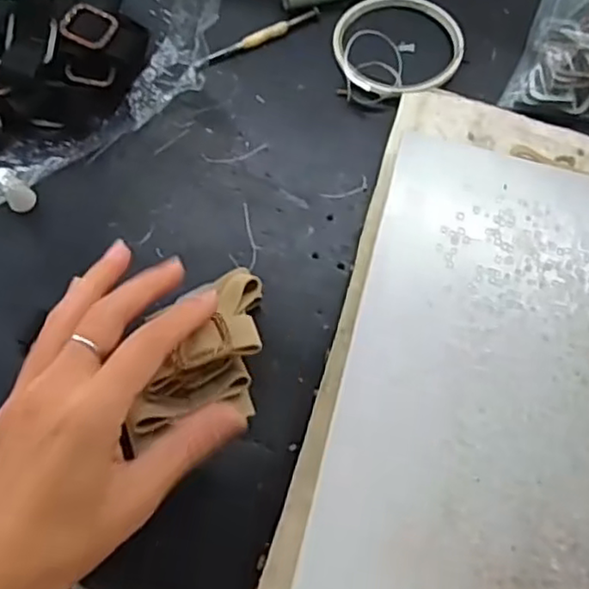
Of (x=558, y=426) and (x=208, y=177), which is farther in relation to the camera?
(x=208, y=177)

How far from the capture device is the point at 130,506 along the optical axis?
275 mm

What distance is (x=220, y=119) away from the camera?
1.314 feet

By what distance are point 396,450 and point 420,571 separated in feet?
0.15

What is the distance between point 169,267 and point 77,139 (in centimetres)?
11.6

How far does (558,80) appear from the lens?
391mm

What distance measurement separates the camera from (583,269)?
32.5 cm

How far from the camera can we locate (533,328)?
12.42 inches

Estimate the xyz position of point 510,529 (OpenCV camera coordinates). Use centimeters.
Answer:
(9.2, 9.8, 28.7)

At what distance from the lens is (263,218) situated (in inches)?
14.95

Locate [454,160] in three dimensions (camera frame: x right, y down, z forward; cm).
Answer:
(8.6, -7.2, 34.1)

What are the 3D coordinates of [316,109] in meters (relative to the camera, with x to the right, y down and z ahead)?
(0.014, -0.119, 0.406)

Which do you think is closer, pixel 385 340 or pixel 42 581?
pixel 42 581

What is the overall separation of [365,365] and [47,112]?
0.783ft

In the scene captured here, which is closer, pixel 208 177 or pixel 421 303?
pixel 421 303

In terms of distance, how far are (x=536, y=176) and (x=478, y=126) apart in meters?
0.05

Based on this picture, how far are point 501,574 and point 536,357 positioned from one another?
0.10m

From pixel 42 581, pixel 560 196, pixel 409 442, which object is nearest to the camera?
pixel 42 581

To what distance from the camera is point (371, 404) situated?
0.994 ft

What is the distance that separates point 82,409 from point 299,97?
0.24 metres

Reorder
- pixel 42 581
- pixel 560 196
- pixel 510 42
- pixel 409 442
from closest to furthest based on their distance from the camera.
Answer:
1. pixel 42 581
2. pixel 409 442
3. pixel 560 196
4. pixel 510 42

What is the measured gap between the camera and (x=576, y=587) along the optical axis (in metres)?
0.28

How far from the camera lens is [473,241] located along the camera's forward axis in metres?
0.33
